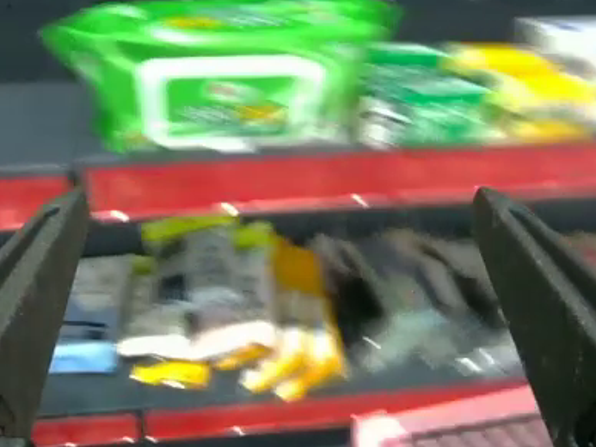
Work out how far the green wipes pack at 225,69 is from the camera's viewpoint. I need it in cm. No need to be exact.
Its depth is about 34 centimetres.
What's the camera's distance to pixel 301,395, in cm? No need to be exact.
It's roughly 77 centimetres from the lens.
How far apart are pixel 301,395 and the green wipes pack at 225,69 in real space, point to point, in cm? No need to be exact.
Just about 57 centimetres.
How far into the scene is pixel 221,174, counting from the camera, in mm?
About 404 millimetres from the camera.
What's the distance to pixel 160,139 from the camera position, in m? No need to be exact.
Maybe 0.37 metres.
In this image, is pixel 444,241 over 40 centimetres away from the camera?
yes
